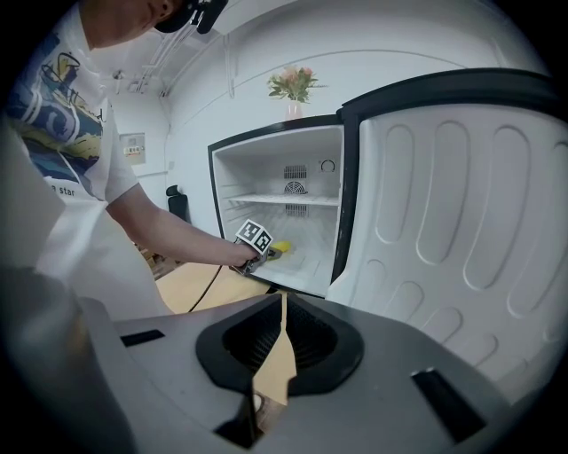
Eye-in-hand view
<question>At what distance from the camera does the spot at pixel (224, 113) appear?</question>
<answer>approximately 1069 millimeters</answer>
<question>Answer this for the image: the corn at (280, 248) closer to the camera than the spot at pixel (207, 199)? Write 1 for yes and 0 for no.</question>
<answer>1</answer>
<question>What's the straight distance from the spot at pixel (310, 280) over to the spot at pixel (211, 208)?</question>
<answer>approximately 1665 millimeters</answer>
<question>i need the depth for the spot at pixel (211, 208)</question>
<answer>approximately 1626 millimeters</answer>
